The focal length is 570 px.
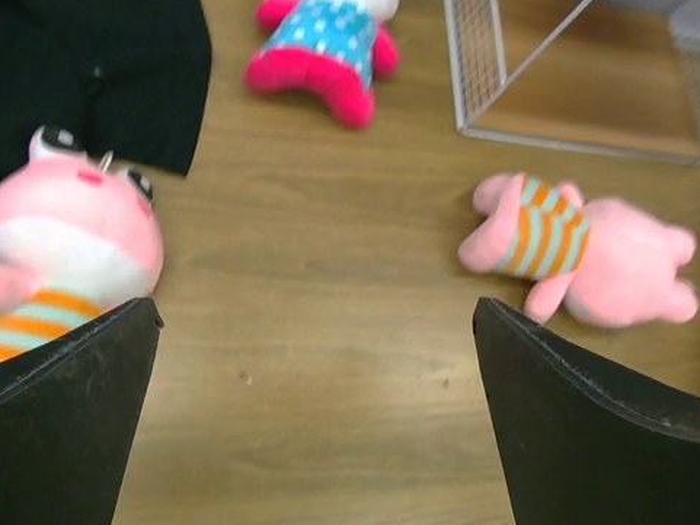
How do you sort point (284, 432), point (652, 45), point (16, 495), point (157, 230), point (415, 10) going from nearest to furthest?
point (16, 495), point (157, 230), point (284, 432), point (415, 10), point (652, 45)

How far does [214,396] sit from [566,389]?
36.8cm

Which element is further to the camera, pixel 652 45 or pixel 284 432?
pixel 652 45

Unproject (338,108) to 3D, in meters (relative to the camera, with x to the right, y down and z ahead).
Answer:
(-0.010, -0.135, 0.493)

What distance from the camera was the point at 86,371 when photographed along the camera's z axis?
4.32 inches

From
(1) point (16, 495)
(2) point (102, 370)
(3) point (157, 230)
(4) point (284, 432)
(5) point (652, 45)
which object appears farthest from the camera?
(5) point (652, 45)

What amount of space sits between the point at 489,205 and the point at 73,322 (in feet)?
1.13

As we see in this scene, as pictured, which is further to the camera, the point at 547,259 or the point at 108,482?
the point at 547,259

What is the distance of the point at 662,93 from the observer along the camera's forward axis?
0.64 metres

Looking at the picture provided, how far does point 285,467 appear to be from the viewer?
42.7 cm

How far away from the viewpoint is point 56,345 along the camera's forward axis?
0.11 m

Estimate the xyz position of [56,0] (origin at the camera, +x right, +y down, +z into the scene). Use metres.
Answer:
(-0.242, -0.215, 0.451)

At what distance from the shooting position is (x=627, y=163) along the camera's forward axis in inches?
24.14

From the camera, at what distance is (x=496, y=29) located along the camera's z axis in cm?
49.5

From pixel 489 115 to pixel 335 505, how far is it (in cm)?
38.1

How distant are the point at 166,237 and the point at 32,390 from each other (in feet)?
1.21

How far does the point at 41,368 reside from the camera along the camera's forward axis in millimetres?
97

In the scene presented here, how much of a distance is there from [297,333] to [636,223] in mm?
301

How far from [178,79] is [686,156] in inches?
21.26

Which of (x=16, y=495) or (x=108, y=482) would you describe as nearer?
(x=16, y=495)

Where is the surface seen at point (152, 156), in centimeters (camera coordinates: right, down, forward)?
(-16.0, -8.6, 45.3)

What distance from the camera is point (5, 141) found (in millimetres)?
388

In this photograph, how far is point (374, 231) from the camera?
0.50 meters
